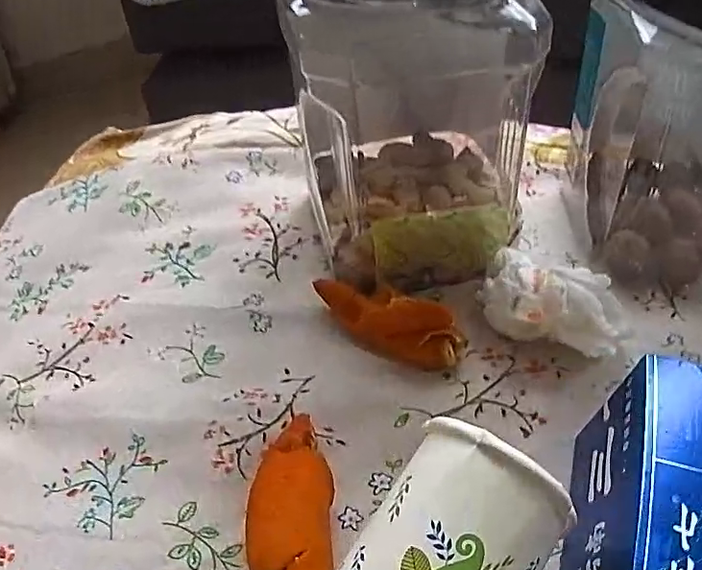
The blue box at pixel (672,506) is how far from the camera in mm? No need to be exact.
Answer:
146 mm
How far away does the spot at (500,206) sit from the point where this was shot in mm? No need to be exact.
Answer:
261 mm
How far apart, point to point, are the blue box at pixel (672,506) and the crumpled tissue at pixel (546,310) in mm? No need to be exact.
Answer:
101 mm
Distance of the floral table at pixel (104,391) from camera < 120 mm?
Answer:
no
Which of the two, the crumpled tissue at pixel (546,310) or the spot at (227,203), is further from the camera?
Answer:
the spot at (227,203)
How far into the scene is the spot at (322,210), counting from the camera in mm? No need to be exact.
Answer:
280 mm
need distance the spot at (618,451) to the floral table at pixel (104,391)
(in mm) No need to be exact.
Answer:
216 mm
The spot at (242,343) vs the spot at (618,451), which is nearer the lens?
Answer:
the spot at (618,451)
